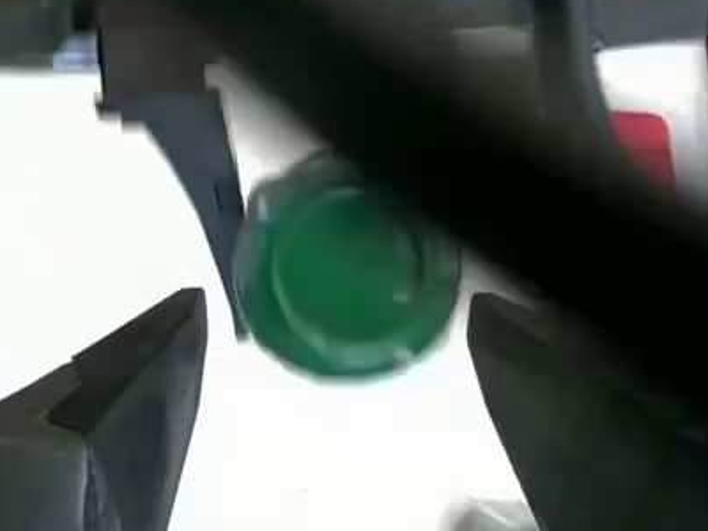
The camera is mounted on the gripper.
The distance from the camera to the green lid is 11.2 centimeters.
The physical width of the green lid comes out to 4.5 centimeters.
